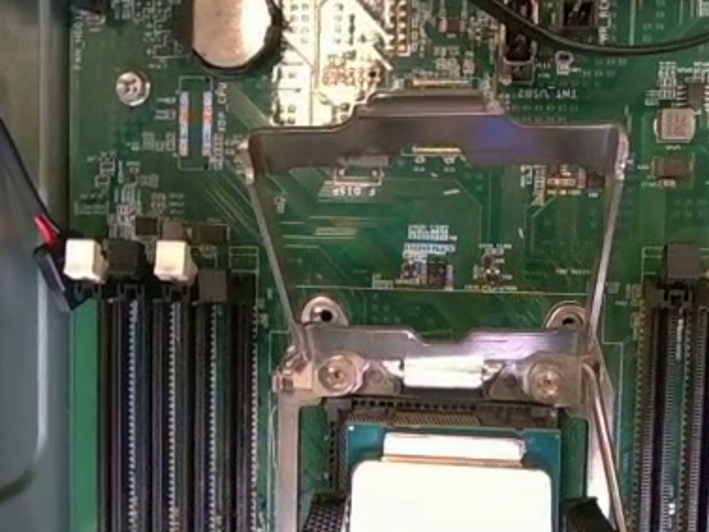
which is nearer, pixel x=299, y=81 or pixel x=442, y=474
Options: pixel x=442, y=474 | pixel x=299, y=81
pixel x=442, y=474
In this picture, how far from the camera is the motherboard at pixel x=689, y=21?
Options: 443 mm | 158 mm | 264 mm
158 mm
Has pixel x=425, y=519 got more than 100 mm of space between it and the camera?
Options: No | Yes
Yes
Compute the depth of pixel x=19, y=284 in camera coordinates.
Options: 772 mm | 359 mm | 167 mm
167 mm
